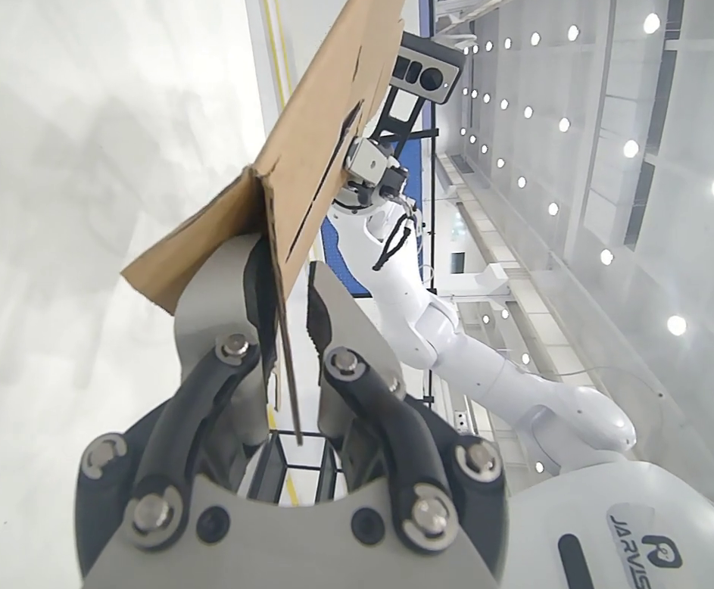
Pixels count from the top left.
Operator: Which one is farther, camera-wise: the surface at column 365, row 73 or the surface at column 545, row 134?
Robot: surface at column 545, row 134
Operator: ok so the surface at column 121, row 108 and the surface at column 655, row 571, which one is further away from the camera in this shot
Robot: surface at column 655, row 571
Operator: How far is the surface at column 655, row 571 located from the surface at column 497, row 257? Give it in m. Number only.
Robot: 6.30
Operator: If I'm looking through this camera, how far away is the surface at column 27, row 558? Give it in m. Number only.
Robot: 0.19
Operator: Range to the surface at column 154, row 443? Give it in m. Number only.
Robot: 0.07
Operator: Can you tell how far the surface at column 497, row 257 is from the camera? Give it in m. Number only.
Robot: 6.26
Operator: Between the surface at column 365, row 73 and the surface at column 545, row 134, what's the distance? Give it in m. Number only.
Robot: 6.41
